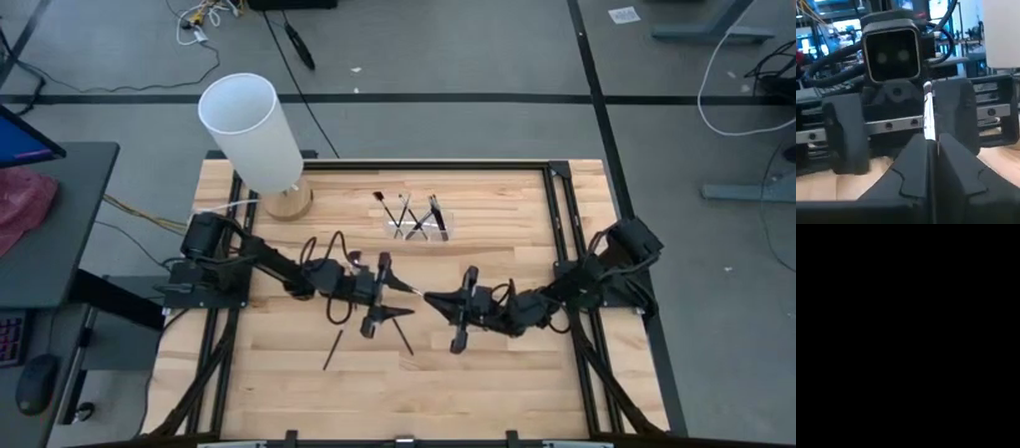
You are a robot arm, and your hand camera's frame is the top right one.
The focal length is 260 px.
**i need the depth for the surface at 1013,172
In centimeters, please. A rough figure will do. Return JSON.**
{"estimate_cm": 46}

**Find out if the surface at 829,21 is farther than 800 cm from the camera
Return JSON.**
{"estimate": false}

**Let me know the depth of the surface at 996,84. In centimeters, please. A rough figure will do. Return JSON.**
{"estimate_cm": 21}

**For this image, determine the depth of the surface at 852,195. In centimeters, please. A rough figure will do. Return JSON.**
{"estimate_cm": 46}

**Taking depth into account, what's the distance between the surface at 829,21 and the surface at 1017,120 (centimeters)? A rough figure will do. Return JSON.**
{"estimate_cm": 512}

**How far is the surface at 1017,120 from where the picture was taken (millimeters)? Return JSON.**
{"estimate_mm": 205}

